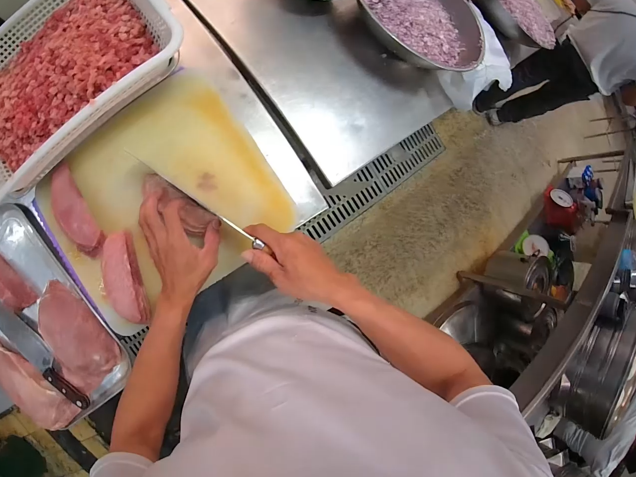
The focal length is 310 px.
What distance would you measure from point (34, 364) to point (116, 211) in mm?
399

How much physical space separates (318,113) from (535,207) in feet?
6.99

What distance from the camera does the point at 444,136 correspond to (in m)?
1.61

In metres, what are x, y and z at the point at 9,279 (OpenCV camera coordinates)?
(-0.578, 0.079, 0.354)

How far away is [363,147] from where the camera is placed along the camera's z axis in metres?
0.55

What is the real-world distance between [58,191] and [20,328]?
1.084 ft

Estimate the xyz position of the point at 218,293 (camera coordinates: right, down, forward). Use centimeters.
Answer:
(-19.6, 11.2, 58.2)

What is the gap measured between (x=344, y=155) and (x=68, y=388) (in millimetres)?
708

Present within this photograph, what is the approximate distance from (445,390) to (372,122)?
46.8 centimetres

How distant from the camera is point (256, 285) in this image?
1.804 feet

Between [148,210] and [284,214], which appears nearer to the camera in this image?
[148,210]

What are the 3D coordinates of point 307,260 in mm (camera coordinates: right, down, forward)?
(-13, 26, 376)

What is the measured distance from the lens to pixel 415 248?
1552 mm

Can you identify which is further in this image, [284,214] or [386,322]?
[284,214]

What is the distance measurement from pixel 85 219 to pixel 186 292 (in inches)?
8.68

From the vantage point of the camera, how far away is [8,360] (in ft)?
1.17

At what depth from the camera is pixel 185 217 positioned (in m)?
0.42

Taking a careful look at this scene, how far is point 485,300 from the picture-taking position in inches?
55.19

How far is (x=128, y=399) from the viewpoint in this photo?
0.31m

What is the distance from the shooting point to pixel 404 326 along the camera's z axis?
14.22 inches
